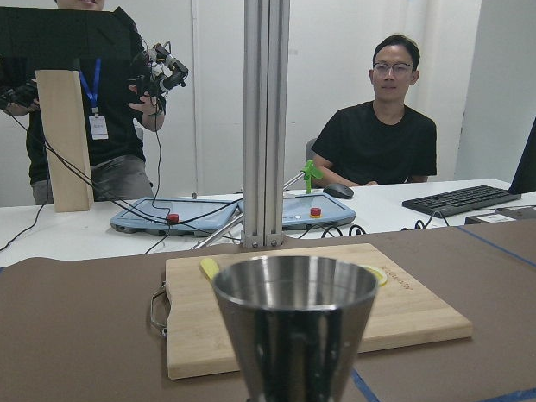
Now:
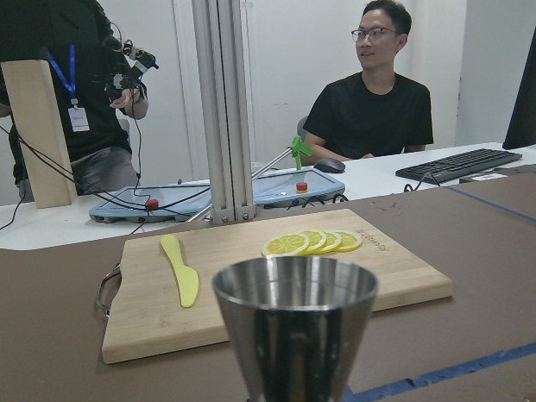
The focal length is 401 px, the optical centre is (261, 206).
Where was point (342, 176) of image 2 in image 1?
[350, 202]
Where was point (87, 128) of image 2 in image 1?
[106, 136]
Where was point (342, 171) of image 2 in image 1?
[350, 197]
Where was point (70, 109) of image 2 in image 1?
[91, 118]
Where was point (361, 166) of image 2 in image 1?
[368, 193]
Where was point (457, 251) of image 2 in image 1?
[472, 293]
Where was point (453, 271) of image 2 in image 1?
[470, 312]
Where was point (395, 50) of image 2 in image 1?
[409, 84]
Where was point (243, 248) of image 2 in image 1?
hidden
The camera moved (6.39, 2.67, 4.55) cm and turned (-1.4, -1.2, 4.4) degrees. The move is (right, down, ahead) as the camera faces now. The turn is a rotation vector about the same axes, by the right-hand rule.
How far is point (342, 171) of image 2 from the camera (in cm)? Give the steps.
In image 1: (350, 197)
Lens distortion: small
Corrected for the turn = (350, 197) rotated by (1.4, 1.2, -4.4) degrees = (358, 180)
Disparity in x = 358 − 342 = 16 px
Pixels from centre = 358 − 261 = 97 px
Depth = (focal length × move right − pixels from centre × move ahead) / disparity = (401 × 6.39 − 97 × 4.55) / 16 = (2562.39 − 441.35) / 16 = 2121.04 / 16 = 132.6 cm
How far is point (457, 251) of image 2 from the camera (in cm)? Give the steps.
In image 1: (472, 293)
Lens distortion: small
Corrected for the turn = (472, 293) rotated by (1.4, 1.2, -4.4) degrees = (488, 267)
Disparity in x = 488 − 457 = 31 px
Pixels from centre = 488 − 261 = 227 px
Depth = (focal length × move right − pixels from centre × move ahead) / disparity = (401 × 6.39 − 227 × 4.55) / 31 = (2562.39 − 1032.85) / 31 = 1529.54 / 31 = 49.3 cm
